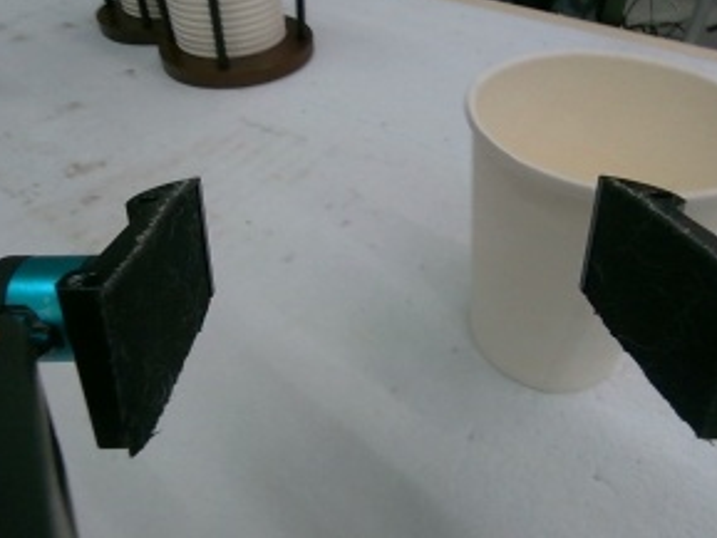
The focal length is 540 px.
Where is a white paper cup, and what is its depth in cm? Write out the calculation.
Position in the image: (579, 117)
Edges: (472, 316), (671, 68)
Apparent size = sqrt((671 - 472)^2 + (316 - 68)^2) = 318 px
Real size: about 9.7 cm
Distance from the camera = focal length * real size / apparent size = 540 * 9.7 / 318 = 16.5 cm
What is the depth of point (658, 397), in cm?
17.8
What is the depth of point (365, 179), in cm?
27.0
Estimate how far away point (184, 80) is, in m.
0.351
